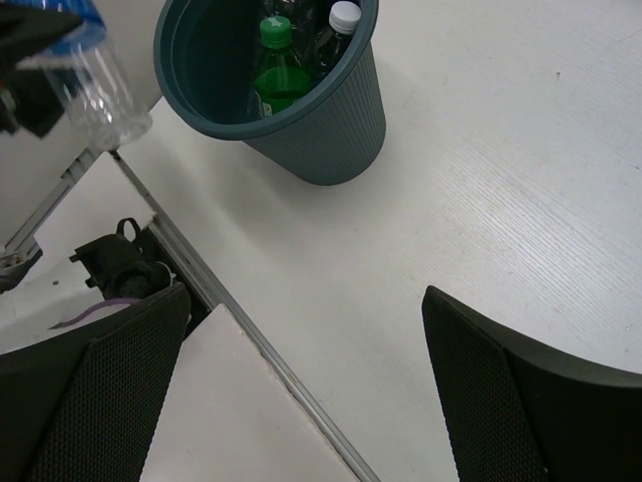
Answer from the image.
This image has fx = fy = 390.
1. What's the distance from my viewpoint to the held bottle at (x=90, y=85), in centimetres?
33.8
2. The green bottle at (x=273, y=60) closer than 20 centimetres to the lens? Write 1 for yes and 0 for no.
0
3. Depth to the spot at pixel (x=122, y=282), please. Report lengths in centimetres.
51.4
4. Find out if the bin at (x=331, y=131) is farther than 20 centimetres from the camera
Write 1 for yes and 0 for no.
1
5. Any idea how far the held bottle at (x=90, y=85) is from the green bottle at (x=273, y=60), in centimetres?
16.9
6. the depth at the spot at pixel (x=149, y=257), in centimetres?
65.9
